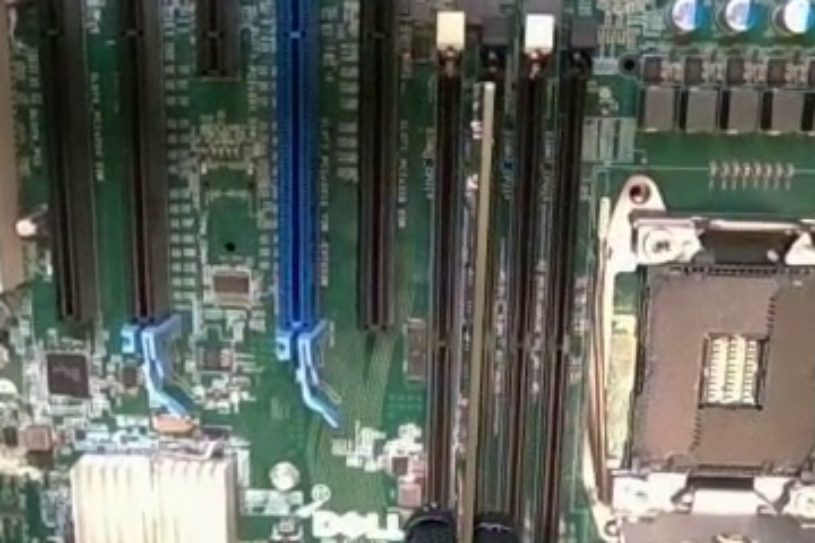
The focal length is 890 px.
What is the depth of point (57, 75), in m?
0.226
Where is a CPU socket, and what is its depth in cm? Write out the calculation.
Location: (734, 367)
Opposite edges: (738, 516), (747, 217)
Span in the image = √((747 − 738)² + (516 − 217)²) = 299 px
Actual span ≈ 8.1 cm
Depth = focal length × actual span ÷ span in the image = 890 × 8.1 ÷ 299 = 24.1 cm
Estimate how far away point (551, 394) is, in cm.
23.9
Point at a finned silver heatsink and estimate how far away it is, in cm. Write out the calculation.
Location: (152, 523)
Opposite edges: (73, 530), (236, 530)
Span in the image = 236 − 73 = 163 px
Actual span ≈ 4.6 cm
Depth = focal length × actual span ÷ span in the image = 890 × 4.6 ÷ 163 = 25.1 cm
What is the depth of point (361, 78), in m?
0.223
